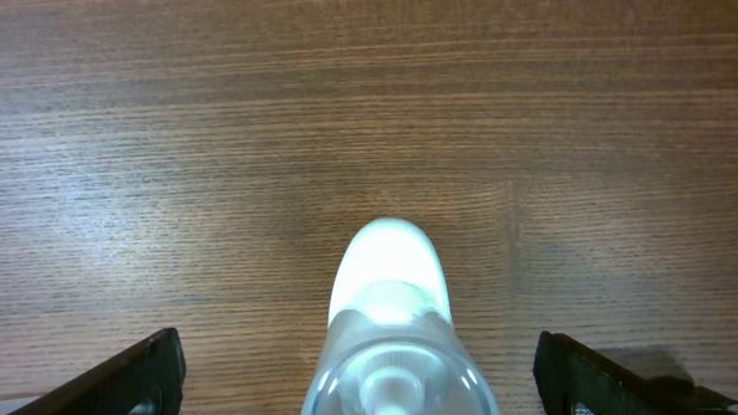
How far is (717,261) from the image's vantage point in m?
0.196

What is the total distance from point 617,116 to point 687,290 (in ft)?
0.300

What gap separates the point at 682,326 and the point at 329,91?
20.8 centimetres

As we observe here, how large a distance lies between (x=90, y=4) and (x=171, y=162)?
0.303ft

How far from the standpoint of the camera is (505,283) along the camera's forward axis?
0.644 feet

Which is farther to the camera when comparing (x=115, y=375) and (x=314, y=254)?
(x=314, y=254)

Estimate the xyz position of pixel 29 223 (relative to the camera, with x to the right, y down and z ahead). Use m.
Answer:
(-0.169, 0.008, 0.200)

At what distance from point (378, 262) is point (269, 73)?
0.461 ft

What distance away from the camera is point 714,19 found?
0.199 m

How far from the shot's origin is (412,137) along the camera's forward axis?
19.9 centimetres

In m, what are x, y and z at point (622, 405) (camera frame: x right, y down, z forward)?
(0.041, 0.032, 0.066)

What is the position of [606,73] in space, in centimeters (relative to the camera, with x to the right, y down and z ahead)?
(11.9, -6.7, 19.9)

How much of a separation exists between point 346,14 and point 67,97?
147 millimetres

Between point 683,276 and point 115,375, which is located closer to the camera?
point 115,375

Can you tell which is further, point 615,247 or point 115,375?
point 615,247

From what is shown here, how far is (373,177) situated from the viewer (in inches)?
7.82

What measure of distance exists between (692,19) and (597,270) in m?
0.135

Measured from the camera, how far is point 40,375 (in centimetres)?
19.7

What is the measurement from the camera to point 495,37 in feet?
0.657

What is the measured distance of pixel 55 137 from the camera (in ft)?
0.660

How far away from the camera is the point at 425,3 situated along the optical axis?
7.92 inches
